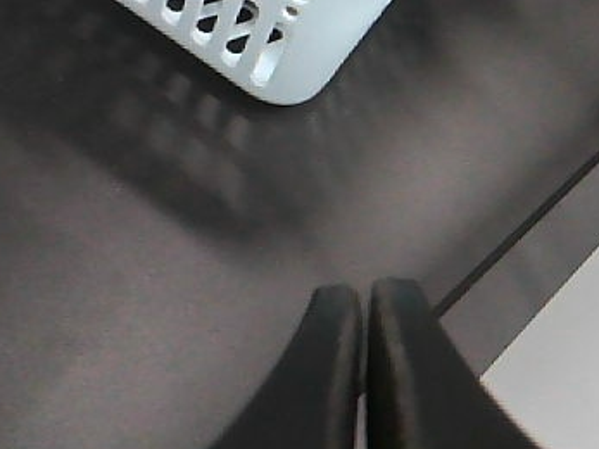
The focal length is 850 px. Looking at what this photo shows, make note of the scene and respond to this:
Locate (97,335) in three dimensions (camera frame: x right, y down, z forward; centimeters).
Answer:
(-7.4, 4.1, 33.2)

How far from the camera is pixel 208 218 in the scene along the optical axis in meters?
0.37

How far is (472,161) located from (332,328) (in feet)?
1.14

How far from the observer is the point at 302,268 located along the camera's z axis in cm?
37.5

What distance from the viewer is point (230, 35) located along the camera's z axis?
1.218ft

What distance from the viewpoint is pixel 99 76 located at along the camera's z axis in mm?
385

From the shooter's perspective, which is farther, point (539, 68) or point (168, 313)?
point (539, 68)

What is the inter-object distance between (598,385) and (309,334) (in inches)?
49.20

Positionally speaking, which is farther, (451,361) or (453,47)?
(453,47)

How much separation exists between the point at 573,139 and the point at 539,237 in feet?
0.50

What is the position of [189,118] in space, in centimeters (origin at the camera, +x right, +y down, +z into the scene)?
(-5.0, -4.8, 39.0)

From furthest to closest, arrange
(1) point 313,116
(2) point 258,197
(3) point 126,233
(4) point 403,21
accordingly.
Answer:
(4) point 403,21
(1) point 313,116
(2) point 258,197
(3) point 126,233

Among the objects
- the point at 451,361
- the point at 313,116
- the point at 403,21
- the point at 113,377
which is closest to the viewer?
the point at 451,361

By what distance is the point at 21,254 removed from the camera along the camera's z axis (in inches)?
13.25

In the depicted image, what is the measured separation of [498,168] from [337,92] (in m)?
0.09

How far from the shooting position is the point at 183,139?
0.38 metres

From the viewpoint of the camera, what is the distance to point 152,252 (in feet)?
1.16

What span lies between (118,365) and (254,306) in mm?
59

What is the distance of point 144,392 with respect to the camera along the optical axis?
1.079ft

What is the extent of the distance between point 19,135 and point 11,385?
0.10 metres

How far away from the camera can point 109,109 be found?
378mm

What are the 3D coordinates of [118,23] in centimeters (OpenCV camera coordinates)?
(-8.5, -9.5, 40.1)

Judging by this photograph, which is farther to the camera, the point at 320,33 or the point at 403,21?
the point at 403,21
